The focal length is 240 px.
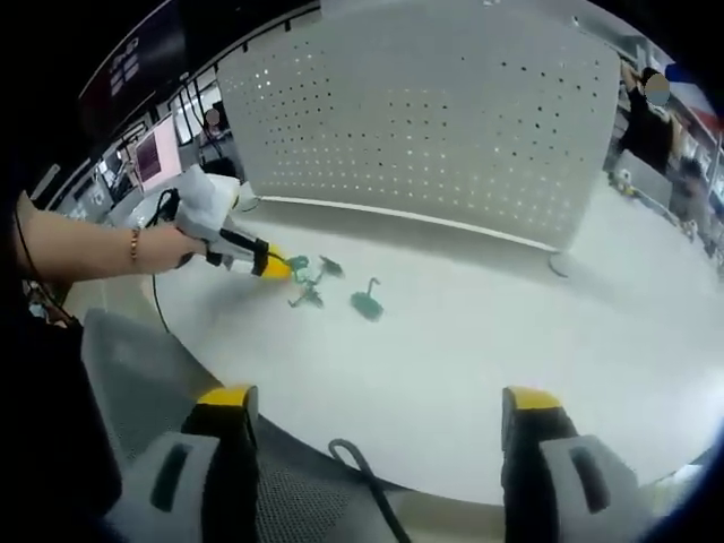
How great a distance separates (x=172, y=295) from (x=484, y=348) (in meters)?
0.549

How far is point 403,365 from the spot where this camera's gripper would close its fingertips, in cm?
12.6

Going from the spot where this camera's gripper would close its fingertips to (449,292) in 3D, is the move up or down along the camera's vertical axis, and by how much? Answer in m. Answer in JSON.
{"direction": "up", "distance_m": 0.036}

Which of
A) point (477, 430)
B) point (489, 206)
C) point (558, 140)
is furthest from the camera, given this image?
point (489, 206)

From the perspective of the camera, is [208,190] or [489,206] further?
[489,206]

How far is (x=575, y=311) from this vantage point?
0.256 metres

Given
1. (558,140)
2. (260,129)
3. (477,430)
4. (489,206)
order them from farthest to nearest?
(260,129) > (489,206) > (558,140) > (477,430)

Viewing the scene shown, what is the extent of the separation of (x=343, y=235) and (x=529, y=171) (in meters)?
0.318

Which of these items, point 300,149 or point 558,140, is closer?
point 558,140

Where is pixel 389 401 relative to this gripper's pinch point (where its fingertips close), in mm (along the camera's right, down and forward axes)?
(1, 70, 93)

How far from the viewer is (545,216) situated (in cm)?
30.1

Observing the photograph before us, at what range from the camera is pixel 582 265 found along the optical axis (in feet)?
1.017

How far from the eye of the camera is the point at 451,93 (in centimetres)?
23.3

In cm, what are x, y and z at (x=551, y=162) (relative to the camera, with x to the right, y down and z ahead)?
(24.1, -16.0, 23.8)

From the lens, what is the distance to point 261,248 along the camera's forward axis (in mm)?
297

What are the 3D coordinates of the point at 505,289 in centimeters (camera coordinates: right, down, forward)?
(17.7, 1.6, 29.9)

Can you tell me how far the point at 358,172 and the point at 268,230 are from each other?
0.214 metres

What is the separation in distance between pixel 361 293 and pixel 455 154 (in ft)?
0.789

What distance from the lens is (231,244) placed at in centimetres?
25.5

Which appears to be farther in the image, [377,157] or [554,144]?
[377,157]

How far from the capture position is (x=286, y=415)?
214 mm

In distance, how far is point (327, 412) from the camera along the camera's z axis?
0.710 ft

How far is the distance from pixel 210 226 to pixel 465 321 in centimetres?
31.5

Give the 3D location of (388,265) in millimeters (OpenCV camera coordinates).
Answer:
(16, -18, 348)

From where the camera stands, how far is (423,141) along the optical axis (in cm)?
30.6

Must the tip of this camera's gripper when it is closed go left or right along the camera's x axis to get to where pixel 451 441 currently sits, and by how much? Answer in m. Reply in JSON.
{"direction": "right", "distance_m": 0.061}

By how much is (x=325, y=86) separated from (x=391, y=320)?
36.6 cm
